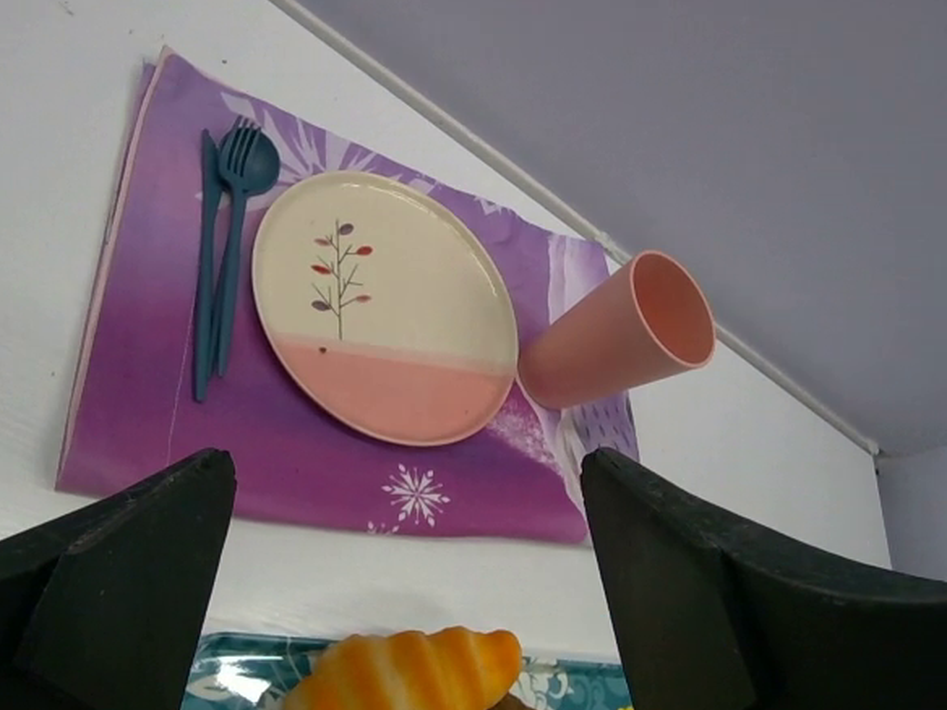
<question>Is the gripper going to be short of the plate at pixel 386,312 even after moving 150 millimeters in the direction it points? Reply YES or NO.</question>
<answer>YES</answer>
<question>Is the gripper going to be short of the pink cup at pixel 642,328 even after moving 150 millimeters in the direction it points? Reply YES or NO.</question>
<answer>YES</answer>
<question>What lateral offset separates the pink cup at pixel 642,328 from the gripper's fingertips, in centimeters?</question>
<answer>13.8 centimeters right</answer>
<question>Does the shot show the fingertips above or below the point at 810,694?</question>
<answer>Above</answer>
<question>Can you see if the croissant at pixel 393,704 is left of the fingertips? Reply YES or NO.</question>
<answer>YES</answer>
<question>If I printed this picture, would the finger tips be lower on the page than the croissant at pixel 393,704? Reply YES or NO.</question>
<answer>NO</answer>
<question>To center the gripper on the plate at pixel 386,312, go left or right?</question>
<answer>Left</answer>
